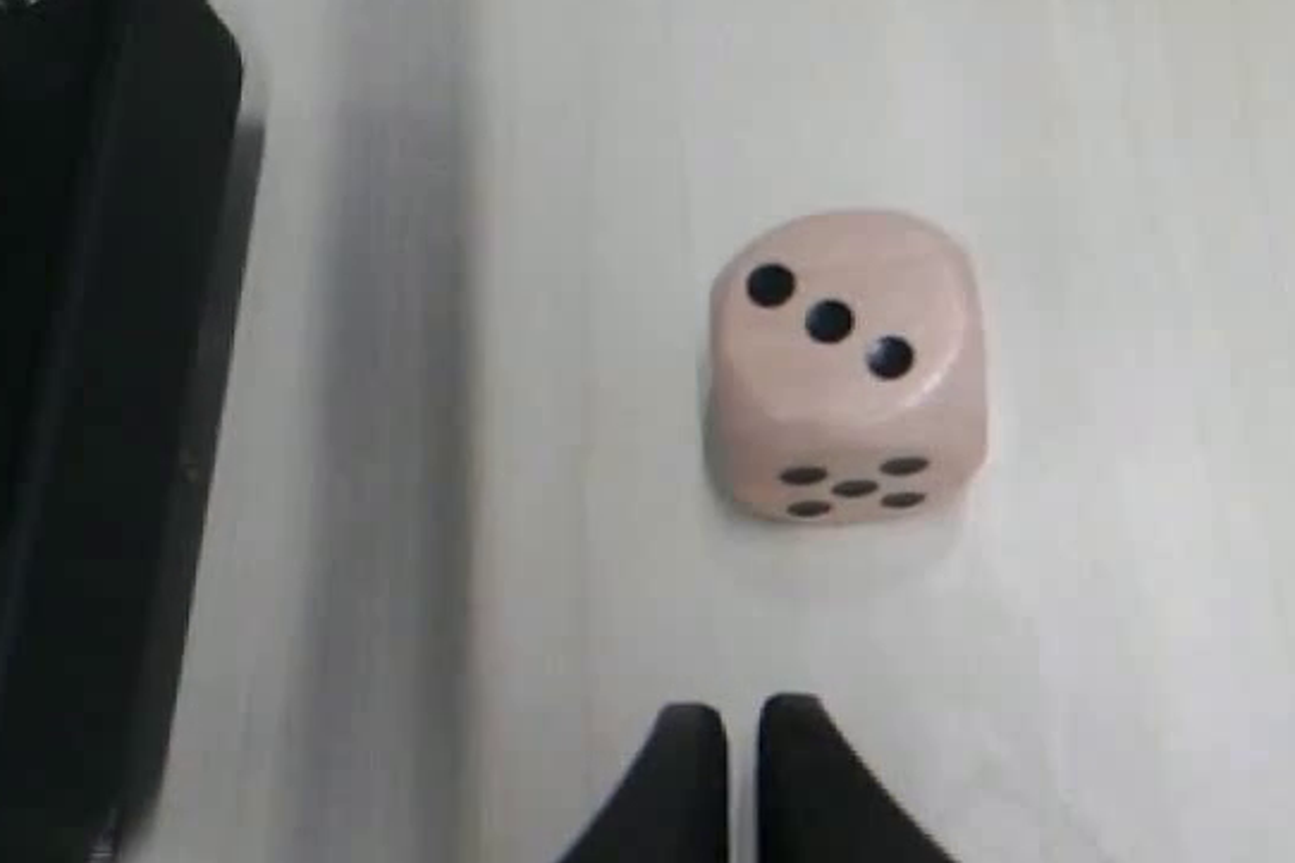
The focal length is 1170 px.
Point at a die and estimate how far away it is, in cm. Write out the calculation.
Position in the image: (847, 319)
Edges: (849, 211), (849, 522)
Span in pixels = 522 - 211 = 311 px
Real span ≈ 3.8 cm
Depth = focal length · real span / span in pixels = 1170 · 3.8 / 311 = 14.3 cm
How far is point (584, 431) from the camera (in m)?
0.165
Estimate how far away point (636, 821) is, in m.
0.090
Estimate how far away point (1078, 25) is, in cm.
17.4
